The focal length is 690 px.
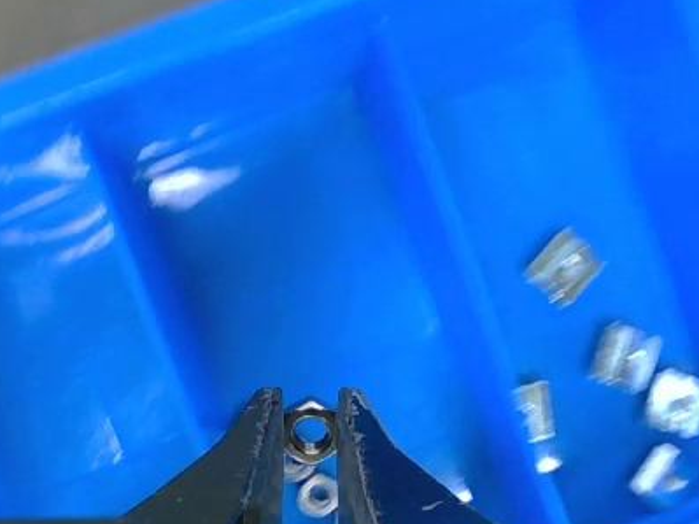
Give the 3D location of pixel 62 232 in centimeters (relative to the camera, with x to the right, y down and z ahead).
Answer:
(-9.7, -1.0, 22.5)

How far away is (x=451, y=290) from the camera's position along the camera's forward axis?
0.209 meters

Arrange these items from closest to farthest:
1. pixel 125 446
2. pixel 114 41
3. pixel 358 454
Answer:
pixel 358 454 → pixel 114 41 → pixel 125 446

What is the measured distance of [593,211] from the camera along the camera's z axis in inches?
9.67

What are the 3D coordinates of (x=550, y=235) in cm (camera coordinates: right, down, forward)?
(7.0, -0.9, 24.4)

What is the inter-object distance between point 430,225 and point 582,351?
0.081 metres

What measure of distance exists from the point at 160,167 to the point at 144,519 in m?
0.168

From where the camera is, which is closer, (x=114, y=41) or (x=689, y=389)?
(x=114, y=41)

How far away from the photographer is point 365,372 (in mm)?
234

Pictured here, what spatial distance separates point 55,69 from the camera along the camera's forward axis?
0.490ft

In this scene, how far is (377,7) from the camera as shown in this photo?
17.0 centimetres

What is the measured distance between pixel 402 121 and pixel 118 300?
0.111m

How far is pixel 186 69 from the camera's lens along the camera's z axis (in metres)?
0.159

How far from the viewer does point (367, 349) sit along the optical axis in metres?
0.235

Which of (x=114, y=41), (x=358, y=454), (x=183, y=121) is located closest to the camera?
(x=358, y=454)

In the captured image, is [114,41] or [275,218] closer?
[114,41]

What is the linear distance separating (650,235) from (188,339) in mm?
162

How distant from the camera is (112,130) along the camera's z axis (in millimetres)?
182

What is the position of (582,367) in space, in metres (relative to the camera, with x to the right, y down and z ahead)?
(0.081, 0.037, 0.243)

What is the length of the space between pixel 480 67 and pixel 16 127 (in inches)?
6.12

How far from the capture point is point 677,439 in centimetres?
24.4

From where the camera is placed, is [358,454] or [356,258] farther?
[356,258]

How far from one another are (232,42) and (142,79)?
22 millimetres
